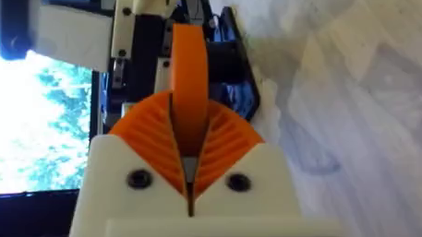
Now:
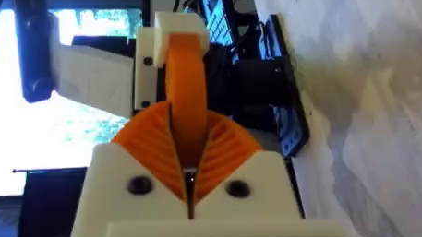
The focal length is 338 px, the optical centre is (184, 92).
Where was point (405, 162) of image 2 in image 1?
[340, 88]
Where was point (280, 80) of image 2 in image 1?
[234, 59]
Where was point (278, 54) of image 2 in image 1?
[232, 38]
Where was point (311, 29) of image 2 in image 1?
[261, 9]
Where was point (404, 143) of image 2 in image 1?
[339, 73]
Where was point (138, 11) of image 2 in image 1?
hidden
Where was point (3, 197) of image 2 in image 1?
out of view
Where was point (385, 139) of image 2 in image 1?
[324, 77]
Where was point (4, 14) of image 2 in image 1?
out of view
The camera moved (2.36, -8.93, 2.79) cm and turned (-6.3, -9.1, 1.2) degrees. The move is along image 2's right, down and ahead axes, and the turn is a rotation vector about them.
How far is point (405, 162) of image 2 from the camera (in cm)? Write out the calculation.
In image 1: (340, 88)
Lens distortion: small
Corrected for the turn = (340, 88) rotated by (6.3, 9.1, -1.2) degrees = (412, 44)
Shift in y = 44 - 162 = -118 px
Pixels from centre = 44 - 92 = -48 px
Depth = (focal length * move down - pixels from centre * move ahead) / shift = (338 * (-8.93) - (-48) * 2.79) / (-118) = (-3018.34 - (-133.92)) / (-118) = -2884.42 / (-118) = 24.4 cm
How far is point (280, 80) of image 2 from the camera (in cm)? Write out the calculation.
In image 1: (234, 59)
Lens distortion: small
Corrected for the turn = (234, 59) rotated by (6.3, 9.1, -1.2) degrees = (291, 17)
Shift in y = 17 - 80 = -63 px
Pixels from centre = 17 - 92 = -75 px
Depth = (focal length * move down - pixels from centre * move ahead) / shift = (338 * (-8.93) - (-75) * 2.79) / (-63) = (-3018.34 - (-209.25)) / (-63) = -2809.09 / (-63) = 44.6 cm
